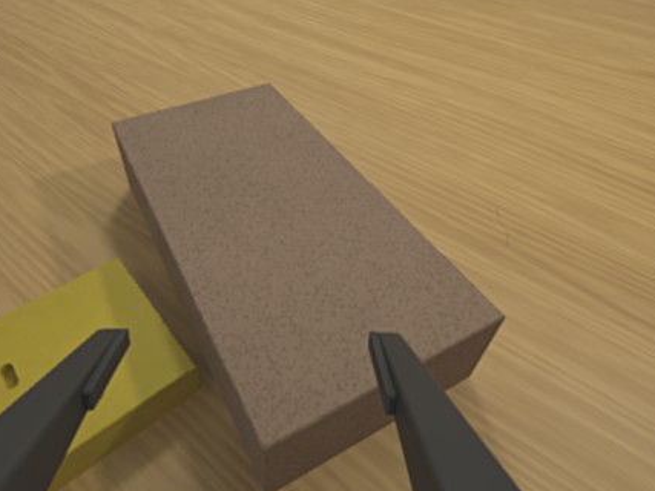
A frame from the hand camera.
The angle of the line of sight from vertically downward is 42 degrees.
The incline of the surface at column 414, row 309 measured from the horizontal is 0 degrees.
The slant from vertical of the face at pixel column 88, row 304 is 90 degrees.
